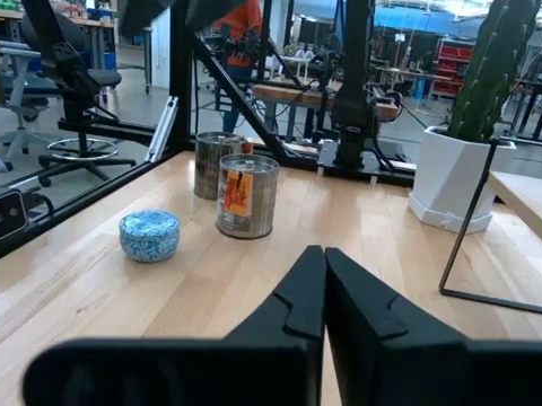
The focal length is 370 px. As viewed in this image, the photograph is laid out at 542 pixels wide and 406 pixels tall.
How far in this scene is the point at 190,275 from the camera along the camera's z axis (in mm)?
391

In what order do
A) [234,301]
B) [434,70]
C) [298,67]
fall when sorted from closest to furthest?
[234,301], [298,67], [434,70]

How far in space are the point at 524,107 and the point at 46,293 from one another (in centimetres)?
473.7

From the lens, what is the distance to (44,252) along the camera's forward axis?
407mm

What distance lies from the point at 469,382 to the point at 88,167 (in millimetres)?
3196

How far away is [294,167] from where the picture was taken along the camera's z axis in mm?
761

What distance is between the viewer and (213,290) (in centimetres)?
37.0

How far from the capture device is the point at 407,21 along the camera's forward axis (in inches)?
137.40

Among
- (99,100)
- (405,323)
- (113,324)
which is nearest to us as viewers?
(405,323)

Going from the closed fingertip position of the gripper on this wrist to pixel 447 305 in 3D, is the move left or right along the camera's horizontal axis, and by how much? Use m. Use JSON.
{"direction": "right", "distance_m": 0.174}

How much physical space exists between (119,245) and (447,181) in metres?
0.455

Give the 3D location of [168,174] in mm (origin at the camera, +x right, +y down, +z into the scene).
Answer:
(-179, -51, 657)

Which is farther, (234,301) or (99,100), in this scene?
(99,100)

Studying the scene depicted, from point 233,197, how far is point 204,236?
68mm

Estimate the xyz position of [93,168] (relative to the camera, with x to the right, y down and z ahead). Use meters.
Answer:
(-1.368, -0.266, 2.893)

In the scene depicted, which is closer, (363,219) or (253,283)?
(253,283)

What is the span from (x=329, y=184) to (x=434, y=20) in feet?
11.697

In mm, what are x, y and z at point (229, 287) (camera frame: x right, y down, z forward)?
(-42, 86, 378)

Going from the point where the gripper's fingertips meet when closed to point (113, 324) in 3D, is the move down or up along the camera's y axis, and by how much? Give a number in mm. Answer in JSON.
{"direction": "down", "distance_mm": 85}

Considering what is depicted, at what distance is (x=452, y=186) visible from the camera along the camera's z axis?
528 millimetres

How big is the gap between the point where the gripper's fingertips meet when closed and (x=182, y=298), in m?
0.277

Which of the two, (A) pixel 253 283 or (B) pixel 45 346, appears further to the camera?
(A) pixel 253 283

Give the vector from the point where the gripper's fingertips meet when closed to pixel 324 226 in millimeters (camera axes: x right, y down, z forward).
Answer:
(61, 15, 420)

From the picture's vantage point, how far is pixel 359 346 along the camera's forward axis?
0.069m

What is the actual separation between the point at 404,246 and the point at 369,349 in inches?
18.27

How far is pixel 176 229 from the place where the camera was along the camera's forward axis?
1.331 feet

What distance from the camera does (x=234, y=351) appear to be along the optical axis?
0.114 feet
